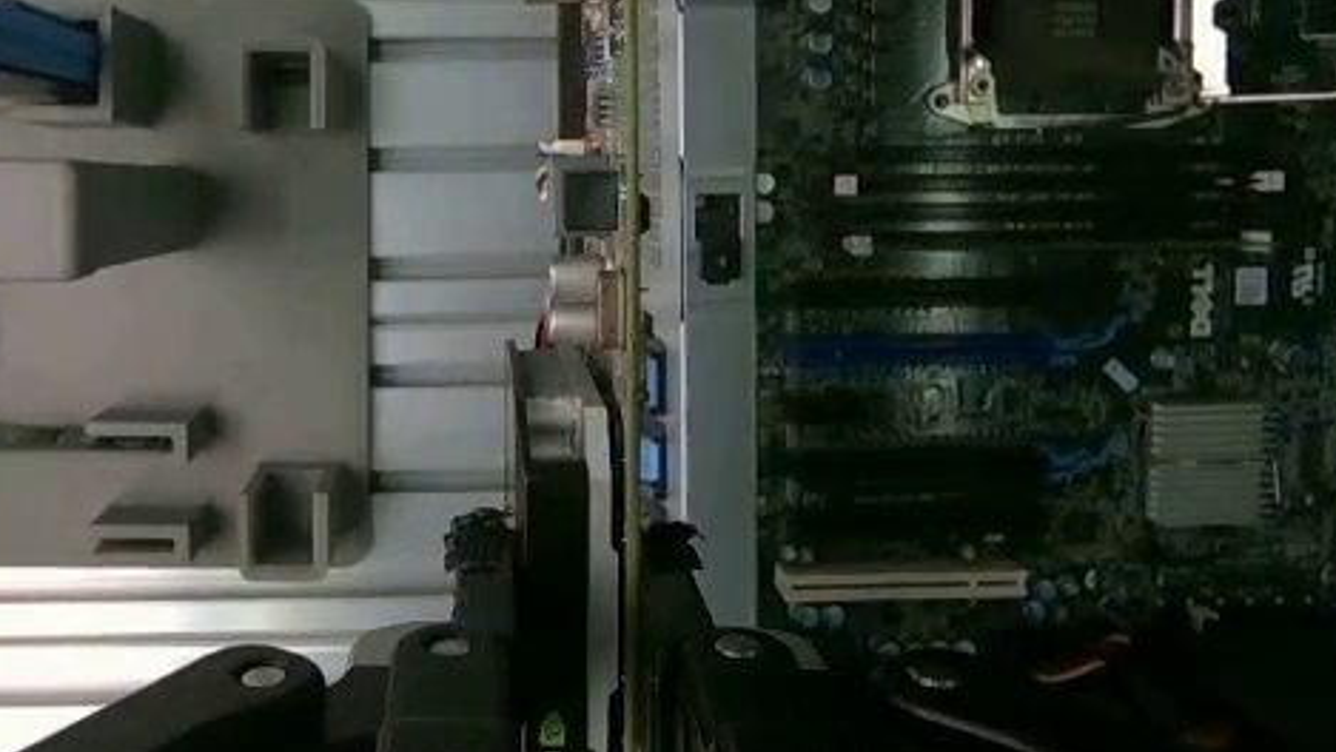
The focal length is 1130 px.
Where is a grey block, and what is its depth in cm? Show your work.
Location: (41, 217)
Edges: (85, 163), (85, 274)
Size in pixels = 274 - 163 = 111 px
Physical size ≈ 2.7 cm
Depth = focal length * physical size / size in pixels = 1130 * 2.7 / 111 = 27.5 cm
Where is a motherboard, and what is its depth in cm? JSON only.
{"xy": [1092, 126], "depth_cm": 39.4}
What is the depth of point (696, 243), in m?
0.245
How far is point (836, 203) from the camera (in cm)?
39.2
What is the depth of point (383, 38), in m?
0.408
